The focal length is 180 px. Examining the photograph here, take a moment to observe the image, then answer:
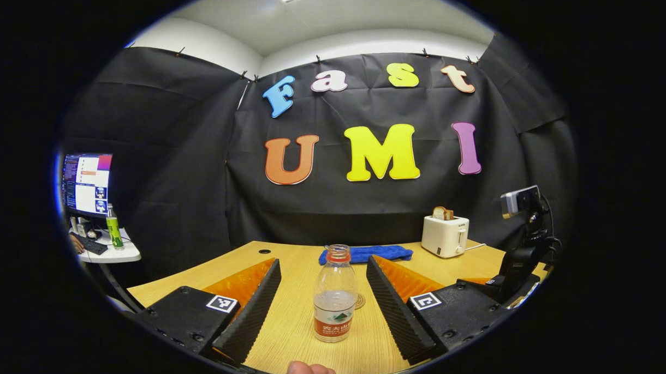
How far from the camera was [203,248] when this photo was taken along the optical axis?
697 millimetres

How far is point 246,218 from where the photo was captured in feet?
2.96

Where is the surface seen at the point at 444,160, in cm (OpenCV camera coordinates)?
(54.8, -15.1, 72.2)

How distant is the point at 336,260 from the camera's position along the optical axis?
18.0 cm

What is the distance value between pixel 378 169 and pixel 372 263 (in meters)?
0.70

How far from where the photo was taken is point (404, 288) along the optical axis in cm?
9.0

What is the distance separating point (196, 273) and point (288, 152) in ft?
2.55

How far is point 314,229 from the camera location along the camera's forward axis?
0.83 metres

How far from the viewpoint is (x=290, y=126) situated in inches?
36.45

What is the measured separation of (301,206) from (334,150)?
36.1cm

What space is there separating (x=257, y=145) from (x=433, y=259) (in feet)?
3.52

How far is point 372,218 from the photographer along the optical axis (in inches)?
30.65

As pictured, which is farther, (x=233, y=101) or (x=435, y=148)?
(x=233, y=101)

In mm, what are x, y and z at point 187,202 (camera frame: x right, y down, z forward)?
(-743, 88, 663)

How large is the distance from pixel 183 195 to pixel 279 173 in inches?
21.72

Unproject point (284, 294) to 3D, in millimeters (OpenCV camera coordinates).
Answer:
(-125, 326, 369)

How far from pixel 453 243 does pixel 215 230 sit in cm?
111.6

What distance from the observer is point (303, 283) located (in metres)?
0.44

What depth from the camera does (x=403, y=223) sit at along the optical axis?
0.76 m

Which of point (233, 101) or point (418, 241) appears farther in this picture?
point (233, 101)

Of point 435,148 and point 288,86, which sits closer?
point 435,148
